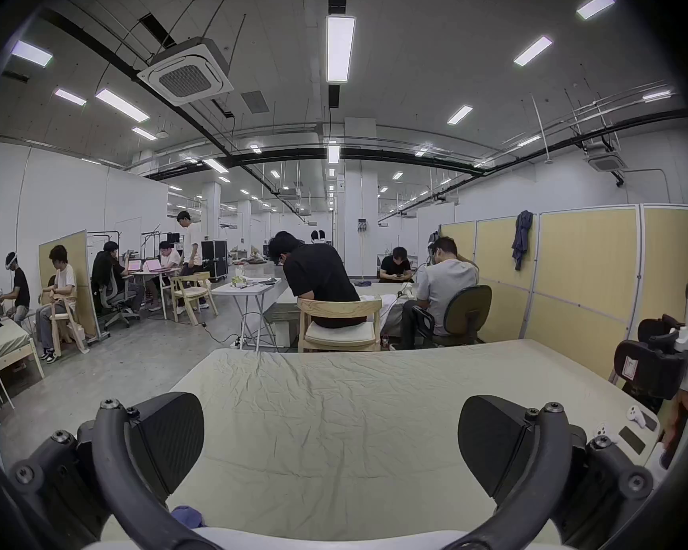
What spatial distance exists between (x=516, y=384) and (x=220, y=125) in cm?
857.2

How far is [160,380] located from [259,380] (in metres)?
1.31

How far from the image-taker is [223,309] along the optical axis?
3.46m

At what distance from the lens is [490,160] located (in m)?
5.80

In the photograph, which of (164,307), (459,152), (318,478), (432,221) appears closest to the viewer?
(318,478)

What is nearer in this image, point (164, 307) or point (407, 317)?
point (407, 317)

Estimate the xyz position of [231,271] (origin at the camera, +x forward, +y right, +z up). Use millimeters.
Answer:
(7360, -3989, 139)

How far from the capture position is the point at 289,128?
6102 millimetres

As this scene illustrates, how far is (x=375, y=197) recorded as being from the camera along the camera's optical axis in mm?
6650

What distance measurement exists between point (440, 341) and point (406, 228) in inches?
267.98

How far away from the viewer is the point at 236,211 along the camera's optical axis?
24.831 feet

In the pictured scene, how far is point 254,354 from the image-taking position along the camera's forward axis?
1.04 m

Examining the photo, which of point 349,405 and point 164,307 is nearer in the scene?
point 349,405

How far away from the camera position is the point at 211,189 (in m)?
6.70

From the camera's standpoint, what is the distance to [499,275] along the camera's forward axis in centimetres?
198.0

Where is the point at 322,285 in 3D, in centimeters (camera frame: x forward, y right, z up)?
(139.0, -13.0, -6.4)

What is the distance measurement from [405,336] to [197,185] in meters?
8.40

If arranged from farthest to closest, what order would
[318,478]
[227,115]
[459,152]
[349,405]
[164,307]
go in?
[459,152]
[227,115]
[164,307]
[349,405]
[318,478]

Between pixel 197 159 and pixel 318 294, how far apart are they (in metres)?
6.79

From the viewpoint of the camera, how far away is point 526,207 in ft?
17.75

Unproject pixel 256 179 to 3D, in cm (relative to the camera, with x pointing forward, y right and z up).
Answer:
(735.5, -312.9, 351.3)

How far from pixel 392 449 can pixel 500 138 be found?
9419mm

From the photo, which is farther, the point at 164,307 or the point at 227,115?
the point at 227,115
